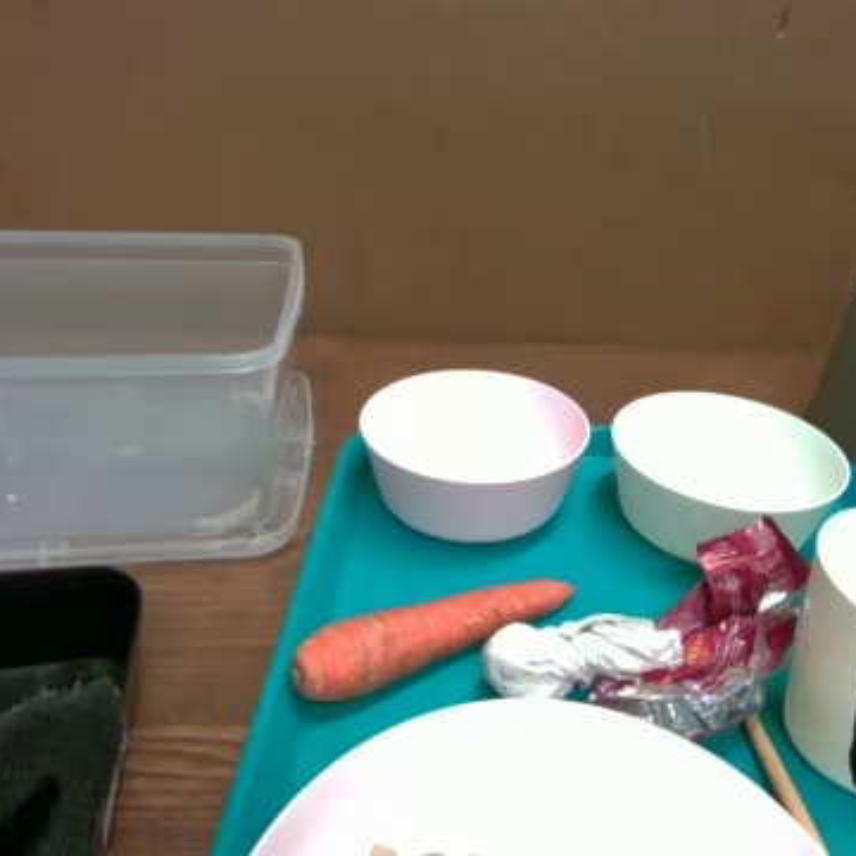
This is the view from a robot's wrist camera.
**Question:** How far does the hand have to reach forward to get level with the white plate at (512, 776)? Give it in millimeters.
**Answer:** Around 114 mm.

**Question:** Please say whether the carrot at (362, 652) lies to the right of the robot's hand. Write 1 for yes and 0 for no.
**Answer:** 0

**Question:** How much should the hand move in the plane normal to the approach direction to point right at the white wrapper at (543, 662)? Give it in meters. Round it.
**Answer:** Right by 0.02 m; down by 0.13 m.

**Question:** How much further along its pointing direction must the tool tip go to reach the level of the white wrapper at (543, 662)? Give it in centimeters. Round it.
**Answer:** Around 15 cm.

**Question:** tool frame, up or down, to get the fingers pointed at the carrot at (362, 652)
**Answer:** Down.

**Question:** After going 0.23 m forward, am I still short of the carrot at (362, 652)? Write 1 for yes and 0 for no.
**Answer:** 0

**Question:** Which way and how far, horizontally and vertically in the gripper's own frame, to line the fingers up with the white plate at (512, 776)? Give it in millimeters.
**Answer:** Right by 8 mm; down by 150 mm.

